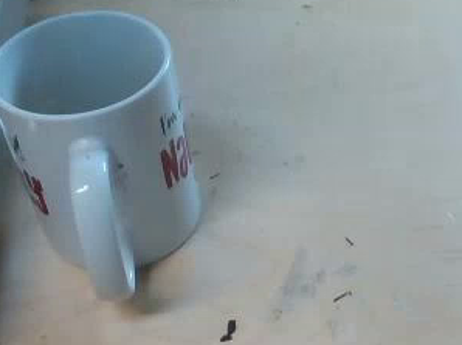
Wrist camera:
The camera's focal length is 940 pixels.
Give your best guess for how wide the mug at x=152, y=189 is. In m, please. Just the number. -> 0.079
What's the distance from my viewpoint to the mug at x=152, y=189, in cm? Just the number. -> 43.7
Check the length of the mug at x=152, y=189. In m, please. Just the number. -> 0.140
